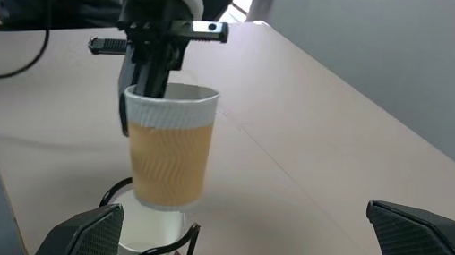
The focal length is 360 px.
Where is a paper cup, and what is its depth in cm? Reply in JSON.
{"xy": [169, 127], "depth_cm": 24.3}
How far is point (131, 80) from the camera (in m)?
0.28
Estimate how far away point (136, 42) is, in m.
0.27
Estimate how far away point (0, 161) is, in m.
0.47
